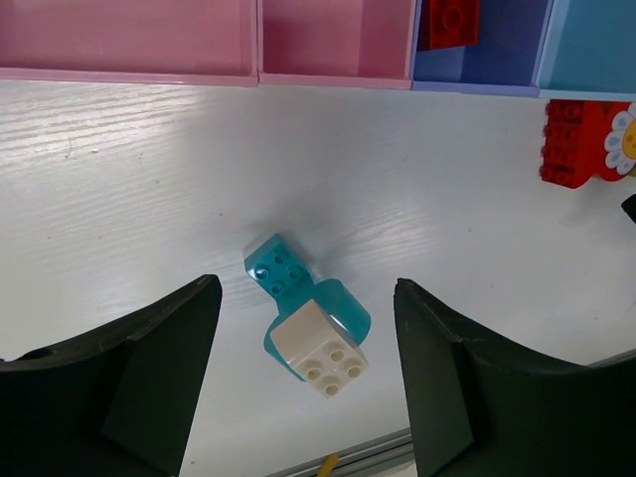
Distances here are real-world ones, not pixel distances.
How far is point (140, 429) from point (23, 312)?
0.235 metres

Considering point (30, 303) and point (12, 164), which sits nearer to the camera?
point (12, 164)

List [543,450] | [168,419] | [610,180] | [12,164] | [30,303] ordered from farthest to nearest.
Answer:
[610,180] > [30,303] > [12,164] > [168,419] > [543,450]

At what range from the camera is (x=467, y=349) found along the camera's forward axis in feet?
0.262

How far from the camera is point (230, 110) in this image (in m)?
0.244

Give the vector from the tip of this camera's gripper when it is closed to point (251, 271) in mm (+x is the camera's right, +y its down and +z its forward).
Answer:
(-39, 3, 114)

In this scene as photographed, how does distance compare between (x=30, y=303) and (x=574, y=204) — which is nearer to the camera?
(x=30, y=303)

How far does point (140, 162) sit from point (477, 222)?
25.4cm

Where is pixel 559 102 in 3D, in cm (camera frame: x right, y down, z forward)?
(17.8, -10.2, 28.4)

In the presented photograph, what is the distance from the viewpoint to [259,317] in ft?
0.991

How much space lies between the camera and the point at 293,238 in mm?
285

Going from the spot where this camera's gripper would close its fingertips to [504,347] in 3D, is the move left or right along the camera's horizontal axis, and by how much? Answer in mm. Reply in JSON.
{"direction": "right", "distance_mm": 45}

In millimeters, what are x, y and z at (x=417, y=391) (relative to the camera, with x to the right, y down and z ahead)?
(28, 42, 110)

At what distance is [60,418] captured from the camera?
60 millimetres

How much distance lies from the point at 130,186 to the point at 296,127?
0.370ft

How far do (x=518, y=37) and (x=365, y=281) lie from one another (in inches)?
7.48

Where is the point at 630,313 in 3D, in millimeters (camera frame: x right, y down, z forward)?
(324, 74, 400)

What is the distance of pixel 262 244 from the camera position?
278 mm

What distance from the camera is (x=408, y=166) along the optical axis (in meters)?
0.285

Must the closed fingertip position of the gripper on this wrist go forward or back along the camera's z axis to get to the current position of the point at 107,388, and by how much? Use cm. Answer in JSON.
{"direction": "back", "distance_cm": 7.7}

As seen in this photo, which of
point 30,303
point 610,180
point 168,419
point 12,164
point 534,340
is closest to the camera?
point 168,419

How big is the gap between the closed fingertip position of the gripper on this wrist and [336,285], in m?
0.095

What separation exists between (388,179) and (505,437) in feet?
0.779

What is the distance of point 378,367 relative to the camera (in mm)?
348

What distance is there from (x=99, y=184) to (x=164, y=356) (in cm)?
18.6

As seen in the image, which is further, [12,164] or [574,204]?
[574,204]

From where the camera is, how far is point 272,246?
264 mm
